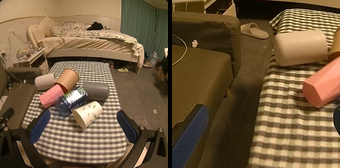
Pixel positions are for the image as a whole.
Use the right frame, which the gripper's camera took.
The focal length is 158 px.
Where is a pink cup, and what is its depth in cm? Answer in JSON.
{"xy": [331, 85], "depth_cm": 24.2}
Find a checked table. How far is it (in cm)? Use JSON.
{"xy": [301, 148], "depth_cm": 21.2}
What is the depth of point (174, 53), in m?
0.688
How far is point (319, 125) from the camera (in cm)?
24.0
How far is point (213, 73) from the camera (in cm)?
60.5
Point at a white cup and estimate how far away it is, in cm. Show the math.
Pixel: (300, 47)
Endpoints: (274, 50), (327, 44)
Size in the image = √((327 - 274)² + (50 - 44)²) = 53 px
Real size ≈ 10.8 cm
Depth = focal length · real size / size in the image = 158 · 10.8 / 53 = 32.2 cm
